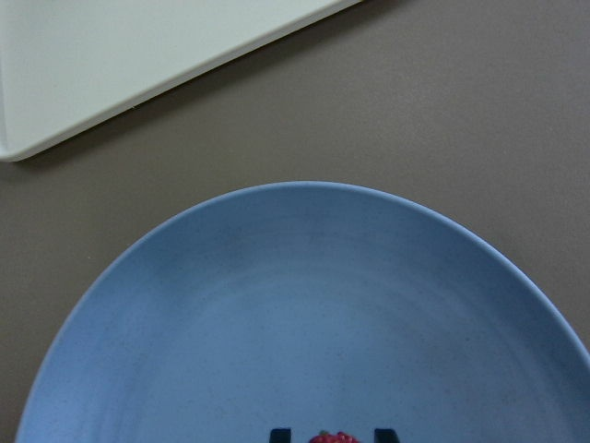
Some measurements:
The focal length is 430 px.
Depth estimate for the spot at pixel (570,245), please. Roughly is fine. -> ~175 millimetres
depth of the spot at pixel (574,223)
Roughly is fine. -> ~177 millimetres
Give me the range from the camera to the spot at pixel (479,152). Roughly is fine. -> ~197 millimetres
Let me know whether the spot at pixel (501,325) is farther from the camera than 300 millimetres. -> nope
distance from camera to the spot at pixel (529,122)? Roughly is fine. -> ~196 millimetres
What's the depth of the spot at pixel (550,63) in this frame? Roughly is fine. -> ~203 millimetres
What's the camera's distance to the spot at pixel (560,150)? Roughly is fine. -> ~189 millimetres
